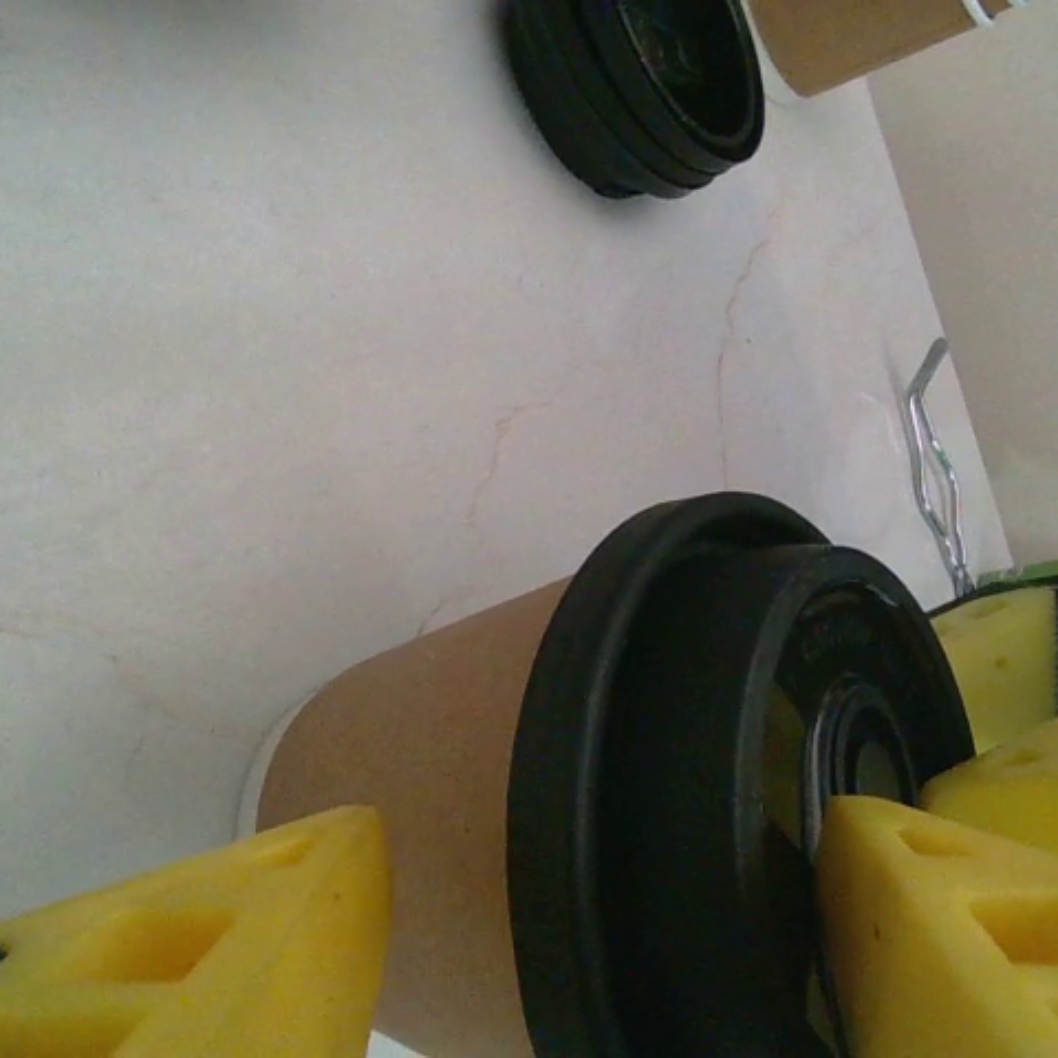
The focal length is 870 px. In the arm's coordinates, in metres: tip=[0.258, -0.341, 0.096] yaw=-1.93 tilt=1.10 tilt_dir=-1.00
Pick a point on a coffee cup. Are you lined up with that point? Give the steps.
Coffee cup: pixel (428, 772)
Spot straight below the gripper: (599, 850)
Error right in the picture ≈ 0.000 m
Error up in the picture ≈ 0.009 m
Picture right, in the arm's axes = (cos(yaw), sin(yaw)) = (cos(-1.93), sin(-1.93)) = (-0.352, -0.936)
Picture up, in the arm's axes = (-sin(yaw), cos(yaw)) = (0.936, -0.352)
Move = error right × picture right + error up × picture up = 0.000 × (-0.352, -0.936) + 0.009 × (0.936, -0.352) = (0.008, -0.003) m
Target = tip + move = (0.258, -0.341) + (0.008, -0.003) = (0.266, -0.344) m
Length of the move = √(0.008² + (-0.003)²) = 0.009 m
Lined up (within 0.02 m)? 0.009 < 0.02, so yes
